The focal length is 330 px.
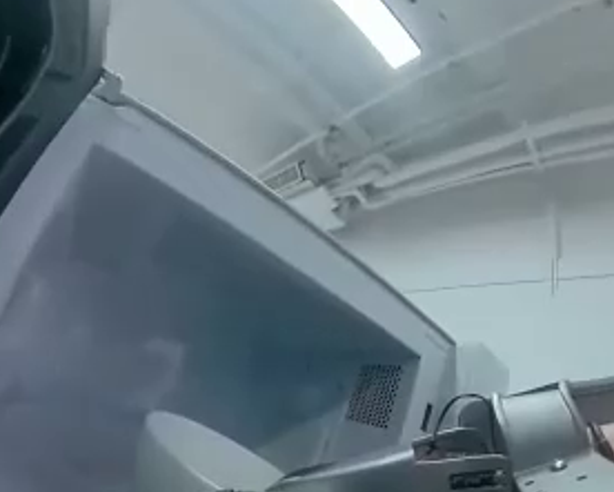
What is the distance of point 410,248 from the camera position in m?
2.785

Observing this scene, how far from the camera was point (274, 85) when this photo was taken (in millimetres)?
2899

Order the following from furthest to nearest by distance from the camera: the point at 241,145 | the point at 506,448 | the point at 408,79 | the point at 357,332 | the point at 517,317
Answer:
the point at 241,145 → the point at 408,79 → the point at 517,317 → the point at 357,332 → the point at 506,448

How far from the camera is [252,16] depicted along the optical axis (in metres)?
2.441

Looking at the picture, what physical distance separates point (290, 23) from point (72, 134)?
282.4 cm

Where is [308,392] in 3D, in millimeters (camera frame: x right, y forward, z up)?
(5, 334, -154)

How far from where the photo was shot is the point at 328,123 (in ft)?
9.945

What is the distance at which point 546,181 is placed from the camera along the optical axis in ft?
7.581

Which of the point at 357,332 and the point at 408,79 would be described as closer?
the point at 357,332

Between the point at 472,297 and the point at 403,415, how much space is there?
216.3 centimetres

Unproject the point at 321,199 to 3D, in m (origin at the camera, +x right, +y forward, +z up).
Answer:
(0.136, 3.170, 0.432)

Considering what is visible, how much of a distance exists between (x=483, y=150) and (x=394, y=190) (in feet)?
2.613

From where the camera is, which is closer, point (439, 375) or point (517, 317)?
point (439, 375)

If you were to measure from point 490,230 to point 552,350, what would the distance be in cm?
99.9

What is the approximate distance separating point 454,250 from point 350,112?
1.290 m

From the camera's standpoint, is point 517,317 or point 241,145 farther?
point 241,145

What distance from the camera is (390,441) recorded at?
23.7 cm

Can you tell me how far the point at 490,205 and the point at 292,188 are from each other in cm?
166.9

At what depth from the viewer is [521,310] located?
188.0 cm

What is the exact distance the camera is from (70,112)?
0.125 m

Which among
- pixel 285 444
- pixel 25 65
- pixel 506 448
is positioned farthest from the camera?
pixel 285 444

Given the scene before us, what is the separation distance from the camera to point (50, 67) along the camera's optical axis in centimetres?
9.7

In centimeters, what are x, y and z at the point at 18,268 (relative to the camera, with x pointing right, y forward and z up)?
(-12.2, 11.3, -0.4)
